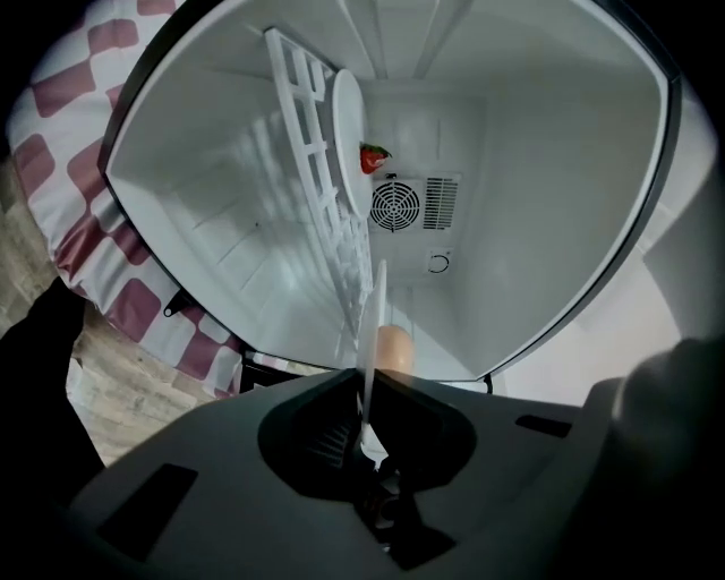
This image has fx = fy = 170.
Report the depth value at the spot at [438, 334]. Give it in m. Roughly is fine.

0.28 metres

How far back from the spot at [429, 158] is the spot at [338, 332] along the optical axis? Give it in m. Roughly is fine.

0.12 metres

How far does the spot at [434, 323] lie from the point of view of this shot? Give it in m. Roughly is fine.

0.30 metres

How far back from the lens is the spot at [262, 263]? Give it in m. Roughly is fine.

0.31 metres

What's the 3D distance the spot at [434, 323] to the spot at [338, 332]? Give it in m. Roughly is fine.

0.18 metres

